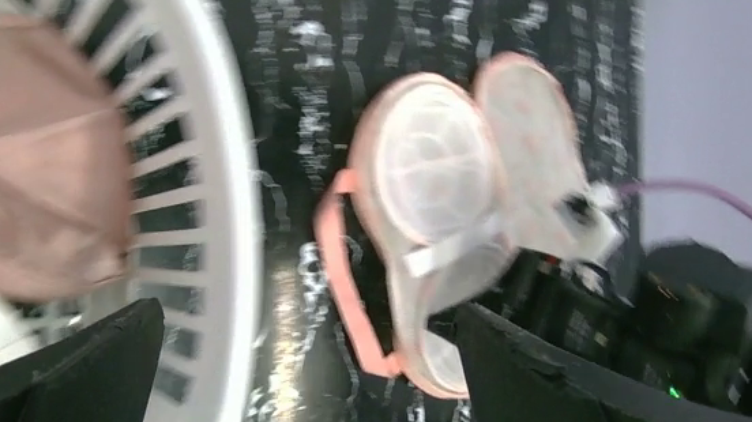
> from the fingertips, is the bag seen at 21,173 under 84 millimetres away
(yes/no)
No.
